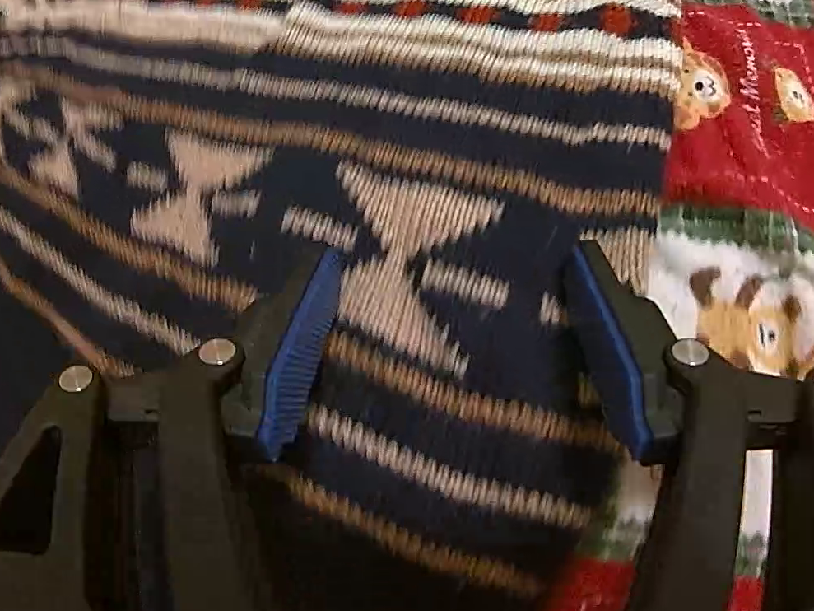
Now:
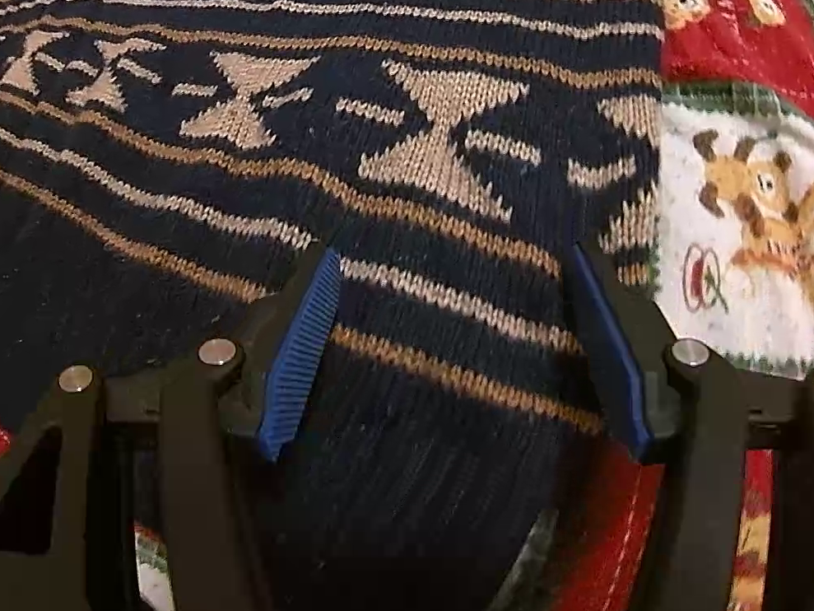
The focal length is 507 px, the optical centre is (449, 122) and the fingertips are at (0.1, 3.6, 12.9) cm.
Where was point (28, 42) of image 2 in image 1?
out of view
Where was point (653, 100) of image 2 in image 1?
[646, 233]
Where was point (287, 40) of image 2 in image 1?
[243, 127]
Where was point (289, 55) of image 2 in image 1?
[243, 146]
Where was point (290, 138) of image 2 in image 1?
[235, 251]
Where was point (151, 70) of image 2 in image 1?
[107, 147]
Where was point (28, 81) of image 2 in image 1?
out of view
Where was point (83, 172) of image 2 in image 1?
[43, 253]
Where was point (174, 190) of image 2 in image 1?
[123, 290]
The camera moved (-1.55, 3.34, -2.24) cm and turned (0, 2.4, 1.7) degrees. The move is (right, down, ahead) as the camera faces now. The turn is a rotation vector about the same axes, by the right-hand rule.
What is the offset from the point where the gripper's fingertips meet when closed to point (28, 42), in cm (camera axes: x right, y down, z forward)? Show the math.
In image 1: out of view, so can't triangulate
Depth ≈ 19.6 cm
Right of the camera ≈ -22.2 cm
Down from the camera ≈ -4.2 cm
From the fingertips = (right, down, depth) - fingertips = (-22.2, -4.2, 19.6) - (0.1, 3.6, 12.9) = (-22.3, -7.8, 6.7) cm
Is that point where the fingertips would close? no
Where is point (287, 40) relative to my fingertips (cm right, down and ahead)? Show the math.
In image 1: (243, 127)
Lens distortion: small
Corrected for the turn = (243, 127) rotated by (0, -2.4, -1.7) degrees = (218, 134)
Shift in y = 134 - 40 = 94 px
Pixels from centre = 134 - 122 = 12 px
Depth = (focal length * move down - pixels from centre * move ahead) / shift = (507 * 3.34 - 12 * (-2.24)) / 94 = (1693.38 - (-26.88)) / 94 = 1720.26 / 94 = 18.3 cm
Right of the camera ≈ -6.1 cm
Down from the camera ≈ -3.1 cm
From the fingertips = (right, down, depth) - fingertips = (-6.1, -3.1, 18.3) - (0.1, 3.6, 12.9) = (-6.2, -6.7, 5.4) cm
Is that point where the fingertips would close? no
